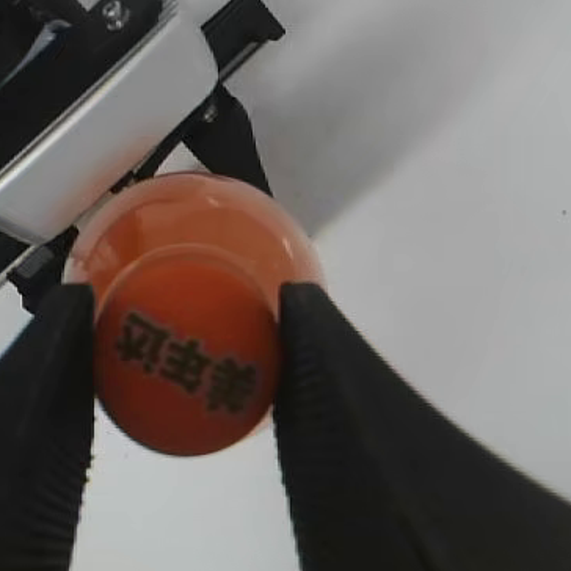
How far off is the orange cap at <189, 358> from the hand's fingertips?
1.1 cm
